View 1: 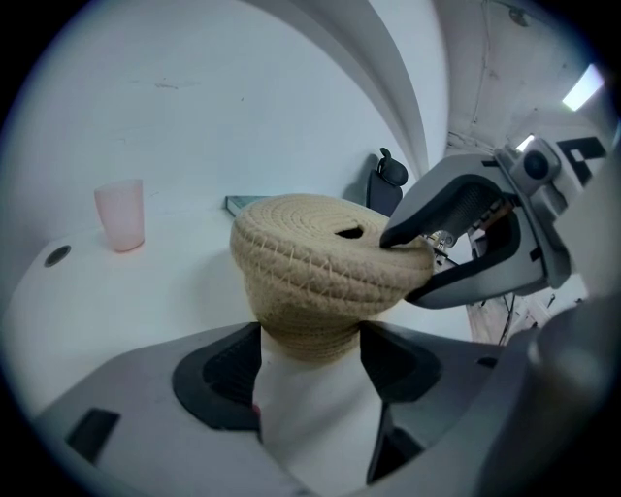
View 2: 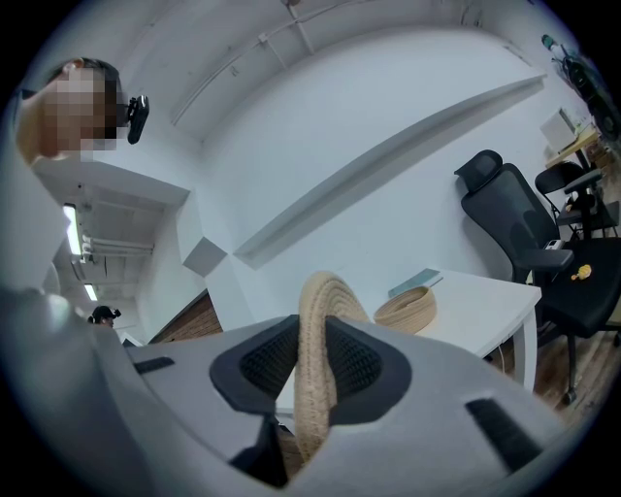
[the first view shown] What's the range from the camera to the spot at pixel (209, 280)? Around 161 mm.
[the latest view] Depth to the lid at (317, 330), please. Approximately 99 mm.
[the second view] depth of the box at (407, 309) About 364 mm from the camera.
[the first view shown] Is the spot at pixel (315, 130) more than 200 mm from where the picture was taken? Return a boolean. true
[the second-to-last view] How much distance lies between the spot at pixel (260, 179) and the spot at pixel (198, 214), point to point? Approximately 200 mm.
